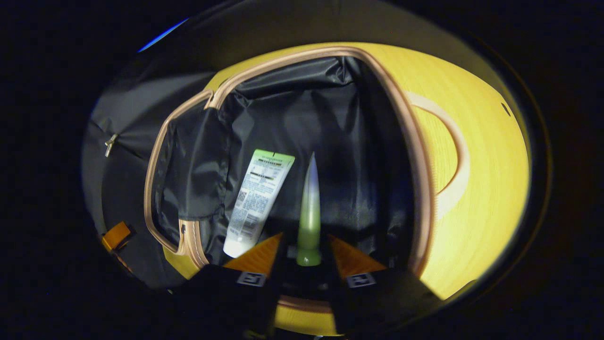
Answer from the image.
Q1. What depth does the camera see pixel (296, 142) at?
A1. approx. 182 millimeters

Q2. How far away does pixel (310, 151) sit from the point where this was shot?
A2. approx. 171 millimeters

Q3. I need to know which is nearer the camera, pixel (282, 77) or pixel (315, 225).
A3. pixel (315, 225)

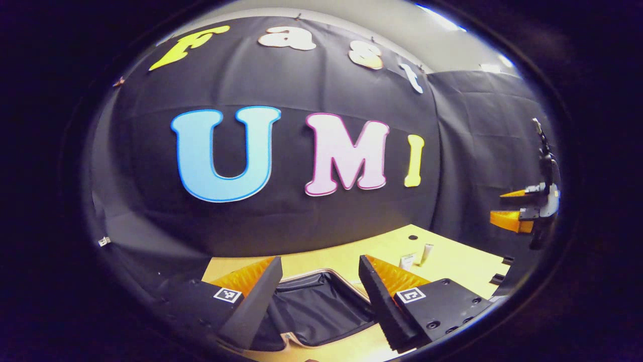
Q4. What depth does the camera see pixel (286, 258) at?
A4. approx. 581 millimeters

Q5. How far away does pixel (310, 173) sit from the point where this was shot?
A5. approx. 521 millimeters

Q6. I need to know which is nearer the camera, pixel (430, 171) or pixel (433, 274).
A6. pixel (433, 274)

